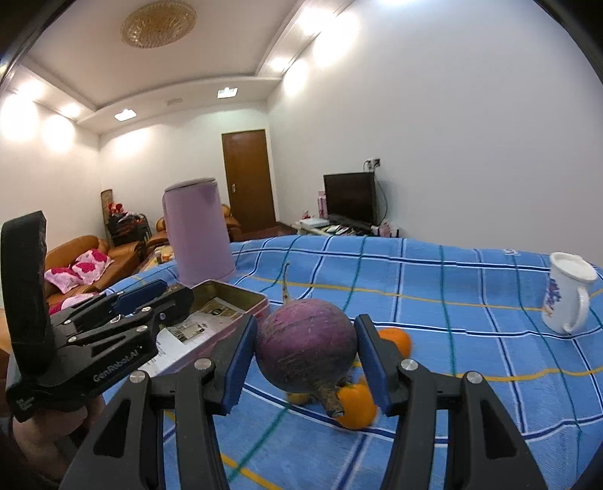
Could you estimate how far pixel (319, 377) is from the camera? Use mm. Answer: 90 mm.
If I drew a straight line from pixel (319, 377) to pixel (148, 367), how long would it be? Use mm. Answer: 273 mm.
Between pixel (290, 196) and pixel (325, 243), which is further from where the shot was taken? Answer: Pixel (290, 196).
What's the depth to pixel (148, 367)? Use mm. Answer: 232 mm.
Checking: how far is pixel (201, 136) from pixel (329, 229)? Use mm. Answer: 3397 mm.
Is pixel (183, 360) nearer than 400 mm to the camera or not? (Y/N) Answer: Y.
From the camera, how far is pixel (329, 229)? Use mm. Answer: 2194 mm.
